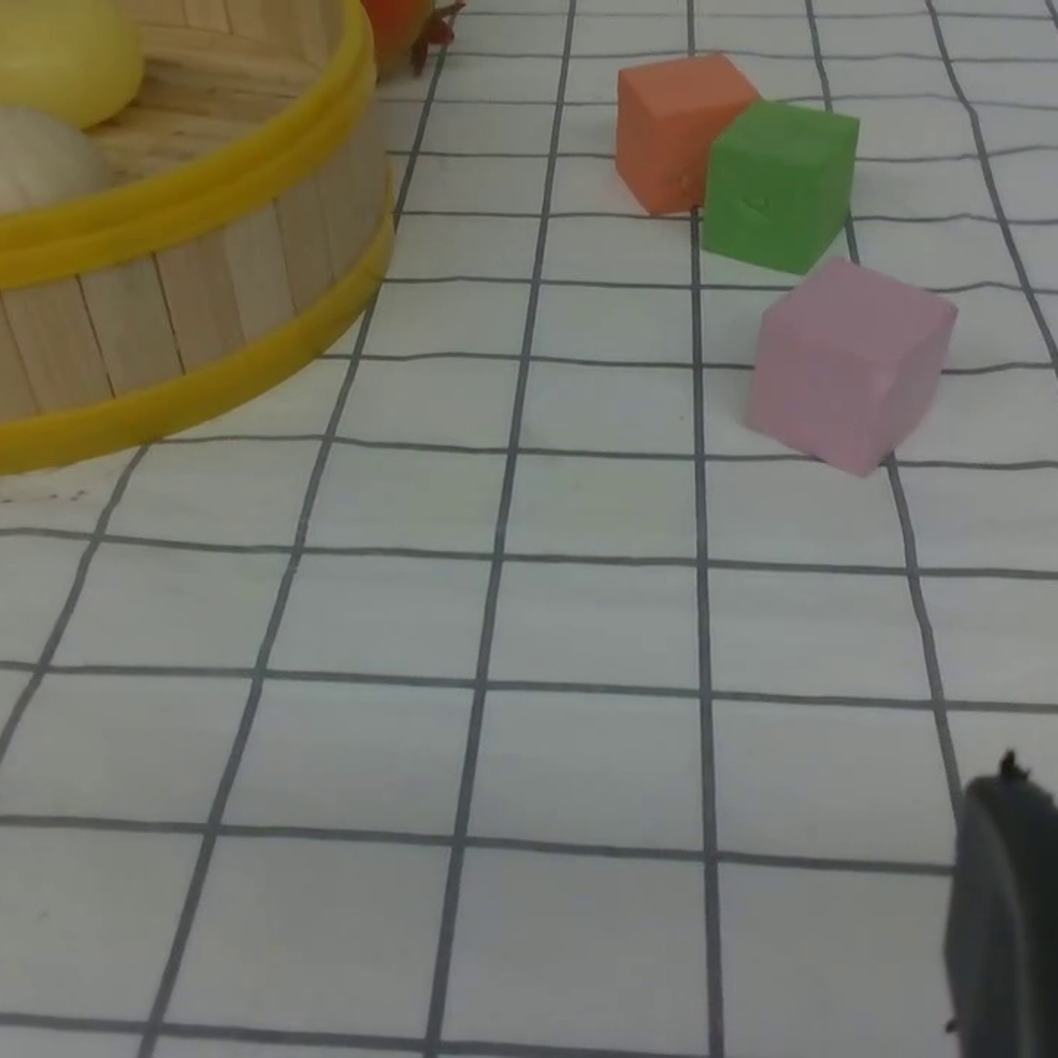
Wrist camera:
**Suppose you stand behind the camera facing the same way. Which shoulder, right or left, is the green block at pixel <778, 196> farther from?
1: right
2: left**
2

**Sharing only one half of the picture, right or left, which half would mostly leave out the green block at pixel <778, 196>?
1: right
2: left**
2

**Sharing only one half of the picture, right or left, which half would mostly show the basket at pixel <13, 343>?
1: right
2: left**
2

